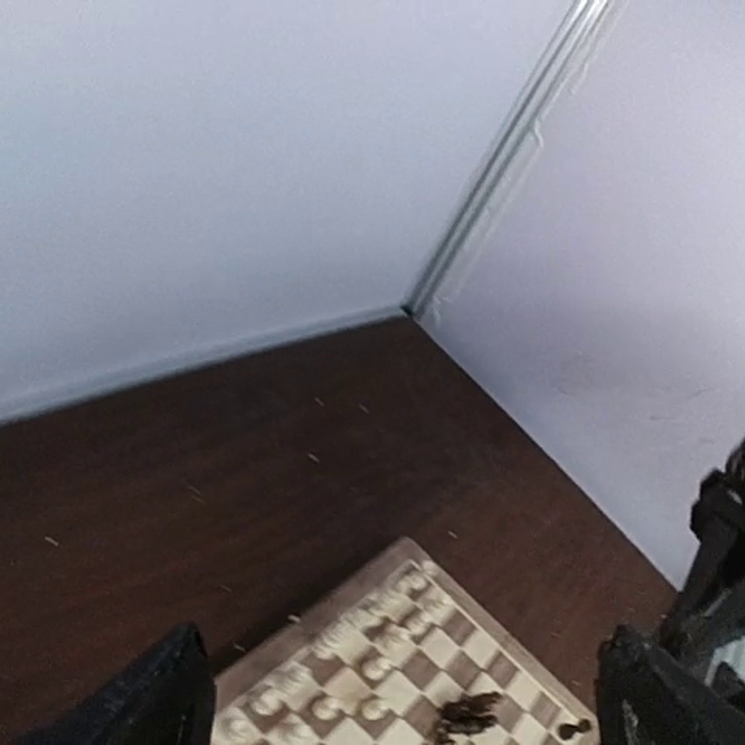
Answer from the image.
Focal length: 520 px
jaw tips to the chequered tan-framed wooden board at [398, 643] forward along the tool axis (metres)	0.217
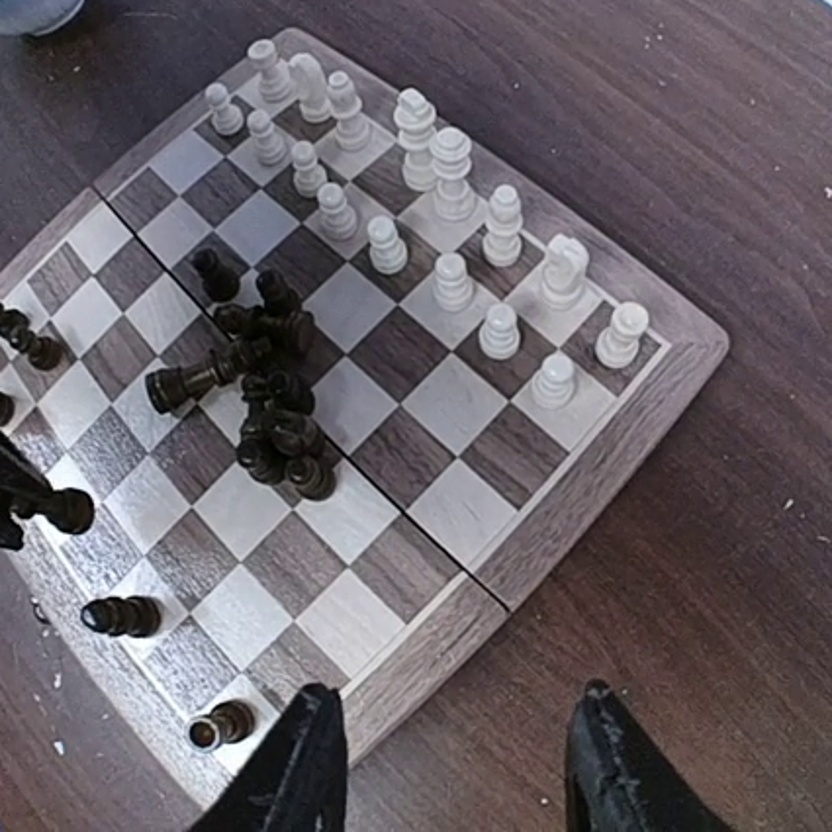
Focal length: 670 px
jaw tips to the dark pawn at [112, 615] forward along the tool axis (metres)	0.084
